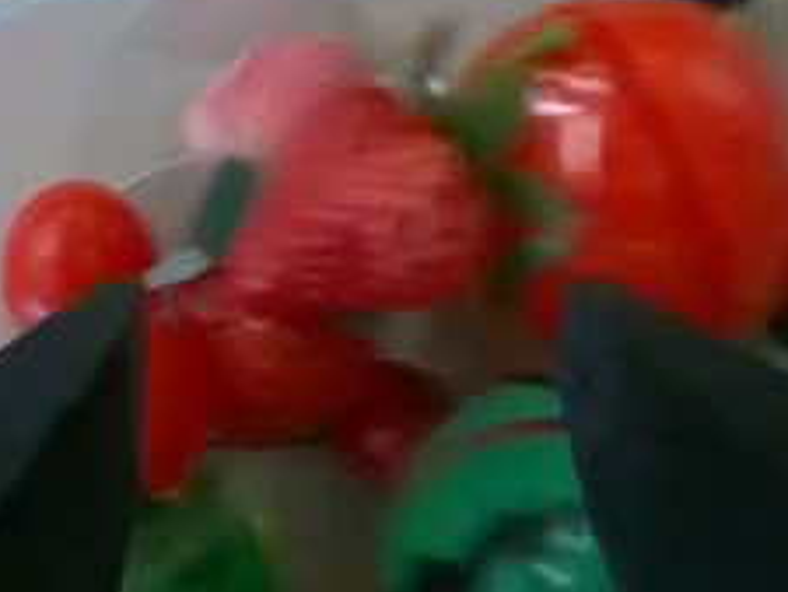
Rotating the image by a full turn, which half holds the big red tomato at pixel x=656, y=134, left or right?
Right.
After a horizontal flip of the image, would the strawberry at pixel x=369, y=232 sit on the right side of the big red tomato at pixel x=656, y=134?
Yes.
